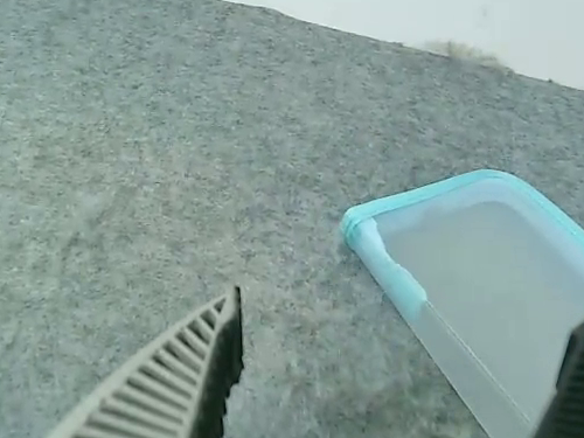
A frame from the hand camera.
Between the point at 558,104 and the point at 457,301, which is further from where the shot was taken? The point at 558,104
Distance of the point at 90,98 from the lens? Round it. 31 centimeters
distance from camera to the point at 473,397? Round it. 22 centimeters
How far into the scene is the point at 296,119, counting from the camera? Round it. 32 centimeters
Compared with the point at 348,373, is the point at 175,19 closer to the camera? Answer yes or no. No
I'm wondering how far the point at 558,104 is from the point at 90,98. Round it. 31 centimeters
